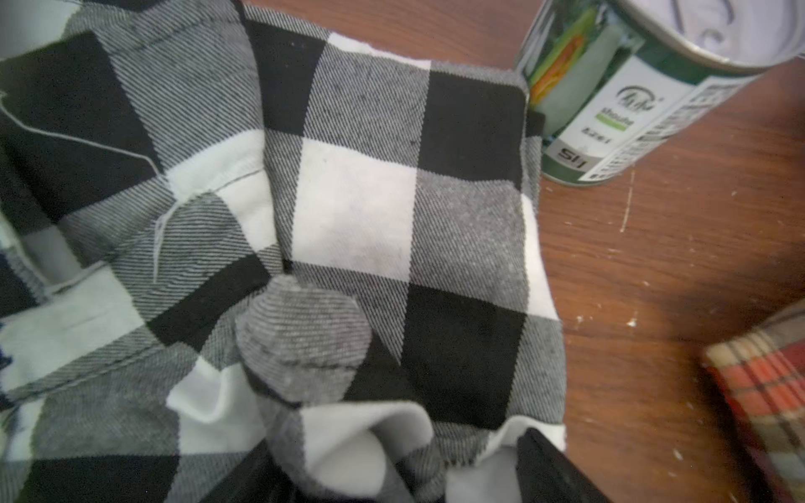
- From the camera's perspective on the wrist, up or down to point at the black-and-white check shirt at column 348, row 196?
- up
- how far is the tin can at column 609, row 108 away from the gripper tips
Round it.
- 0.13 m
- Tell me the sideways offset of the black-and-white check shirt at column 348, row 196 relative to the end effector. Round it.
- left 0.02 m
